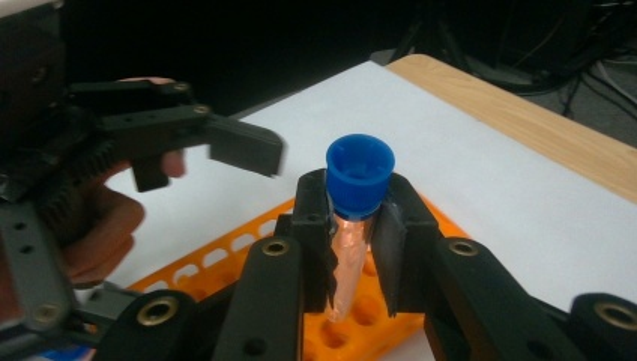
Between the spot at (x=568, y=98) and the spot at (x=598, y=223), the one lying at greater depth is the spot at (x=568, y=98).
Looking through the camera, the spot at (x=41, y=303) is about 10 centimetres away.
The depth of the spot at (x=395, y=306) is 8 centimetres.
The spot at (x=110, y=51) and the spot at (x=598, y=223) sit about 88 centimetres from each other.
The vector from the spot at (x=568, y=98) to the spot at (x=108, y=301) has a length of 167 centimetres.
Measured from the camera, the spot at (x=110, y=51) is 71 centimetres away.
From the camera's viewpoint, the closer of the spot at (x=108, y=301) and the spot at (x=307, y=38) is the spot at (x=108, y=301).
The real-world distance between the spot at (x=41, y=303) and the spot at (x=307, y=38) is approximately 110 centimetres.
